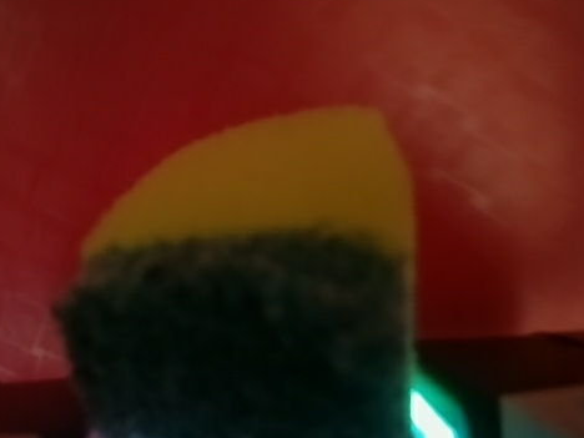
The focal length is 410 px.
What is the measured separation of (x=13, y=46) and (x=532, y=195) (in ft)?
0.259

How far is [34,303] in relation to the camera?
6.7cm

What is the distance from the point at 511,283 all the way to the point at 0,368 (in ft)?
0.309

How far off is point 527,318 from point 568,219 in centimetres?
1.9

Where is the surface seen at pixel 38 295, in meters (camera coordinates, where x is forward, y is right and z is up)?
(0.067, -0.043, -0.013)

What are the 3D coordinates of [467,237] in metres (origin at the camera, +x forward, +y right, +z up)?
(0.066, 0.028, -0.003)

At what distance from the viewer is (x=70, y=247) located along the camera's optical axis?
6.4 cm

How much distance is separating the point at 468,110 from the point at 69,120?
57mm

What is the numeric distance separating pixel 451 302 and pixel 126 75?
62 millimetres

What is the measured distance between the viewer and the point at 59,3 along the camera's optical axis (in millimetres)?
52

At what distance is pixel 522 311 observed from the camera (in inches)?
2.81

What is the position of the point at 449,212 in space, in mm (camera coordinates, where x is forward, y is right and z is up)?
(65, 24, 1)

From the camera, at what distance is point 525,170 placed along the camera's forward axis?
0.063m

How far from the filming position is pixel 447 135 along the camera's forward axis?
6.0 cm

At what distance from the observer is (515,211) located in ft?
0.213

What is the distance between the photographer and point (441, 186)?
0.207ft

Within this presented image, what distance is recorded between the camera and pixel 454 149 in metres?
0.061

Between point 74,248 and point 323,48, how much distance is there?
0.049 metres
